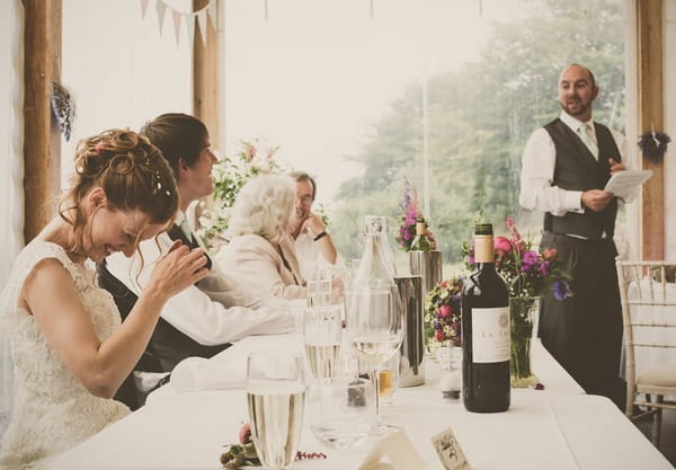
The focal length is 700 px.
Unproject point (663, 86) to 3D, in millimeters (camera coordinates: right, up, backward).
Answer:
(2277, 1042, -4887)

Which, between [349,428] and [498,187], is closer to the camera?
[349,428]

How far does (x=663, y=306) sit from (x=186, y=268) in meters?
2.33

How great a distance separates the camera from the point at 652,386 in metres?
2.87

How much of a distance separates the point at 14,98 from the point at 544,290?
2.50m

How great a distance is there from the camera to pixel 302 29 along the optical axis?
5.35 m

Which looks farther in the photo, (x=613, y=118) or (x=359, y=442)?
(x=613, y=118)

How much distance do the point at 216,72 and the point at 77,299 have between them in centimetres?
424

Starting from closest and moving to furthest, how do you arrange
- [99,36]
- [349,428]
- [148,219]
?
1. [349,428]
2. [148,219]
3. [99,36]

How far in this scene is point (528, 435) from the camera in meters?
0.95

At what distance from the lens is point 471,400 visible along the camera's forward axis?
107cm

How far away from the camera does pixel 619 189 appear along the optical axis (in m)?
3.55

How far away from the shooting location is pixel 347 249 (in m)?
5.35

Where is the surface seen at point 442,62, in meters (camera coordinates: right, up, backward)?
(0.77, 1.28, -5.18)

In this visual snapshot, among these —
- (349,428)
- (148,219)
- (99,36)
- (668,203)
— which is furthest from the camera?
(668,203)

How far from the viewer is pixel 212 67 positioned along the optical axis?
5.39 m

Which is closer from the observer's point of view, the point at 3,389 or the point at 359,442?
the point at 359,442

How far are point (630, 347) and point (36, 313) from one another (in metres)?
2.38

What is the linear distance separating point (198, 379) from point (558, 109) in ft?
14.4

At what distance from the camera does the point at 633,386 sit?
9.53 ft

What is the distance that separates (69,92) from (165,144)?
1114 mm

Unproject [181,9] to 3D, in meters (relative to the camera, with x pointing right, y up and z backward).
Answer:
(-1.14, 1.64, -5.08)

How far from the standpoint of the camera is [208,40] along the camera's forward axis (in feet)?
17.7
